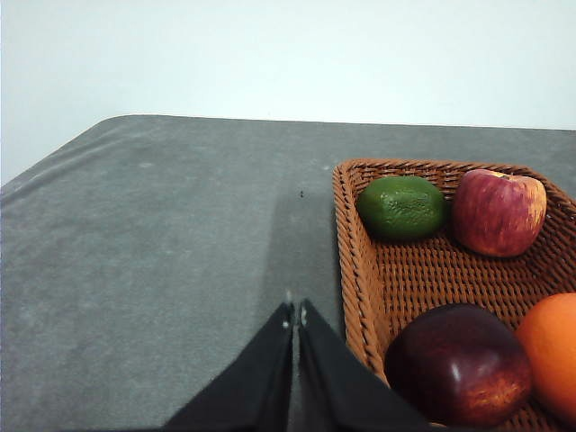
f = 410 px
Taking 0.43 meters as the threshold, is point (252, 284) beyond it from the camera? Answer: no
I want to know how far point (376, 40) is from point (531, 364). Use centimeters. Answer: 58.1 centimeters
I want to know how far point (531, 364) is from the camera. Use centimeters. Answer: 21.4 centimeters
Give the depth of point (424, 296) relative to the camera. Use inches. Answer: 12.2 inches
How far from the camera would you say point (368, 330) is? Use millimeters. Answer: 208 millimeters
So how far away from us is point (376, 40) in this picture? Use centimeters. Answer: 66.9 centimeters
